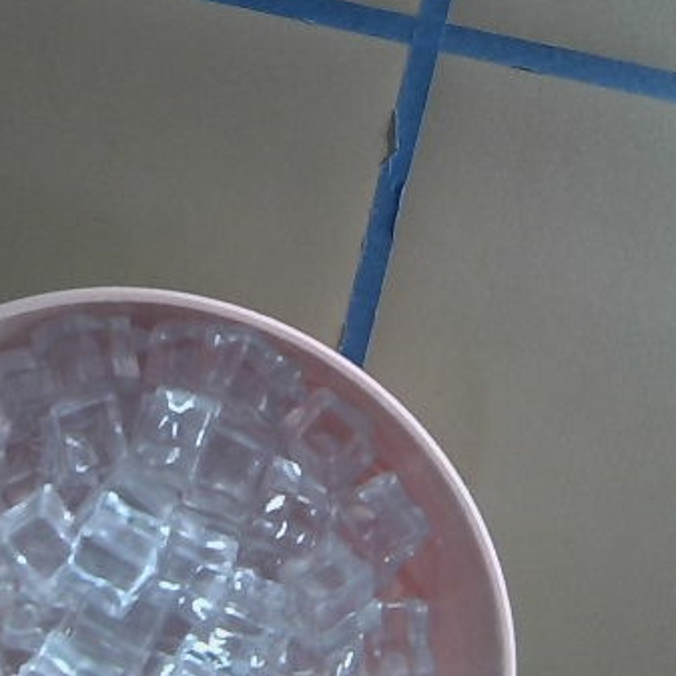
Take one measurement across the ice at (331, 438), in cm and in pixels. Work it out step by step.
Actual span ≈ 2.9 cm
Edge pixels: (298, 405), (364, 470)
Span in the image = sqrt((364 - 298)^2 + (470 - 405)^2) = 93 px
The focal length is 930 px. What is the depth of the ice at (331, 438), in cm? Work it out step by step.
Depth = focal length * actual span / span in the image = 930 * 2.9 / 93 = 29.0 cm
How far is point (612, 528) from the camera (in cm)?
33.2
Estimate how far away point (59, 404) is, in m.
0.278
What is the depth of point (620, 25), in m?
0.321
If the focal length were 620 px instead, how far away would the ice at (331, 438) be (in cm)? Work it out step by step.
Depth = focal length * actual span / span in the image = 620 * 2.9 / 93 = 19.3 cm
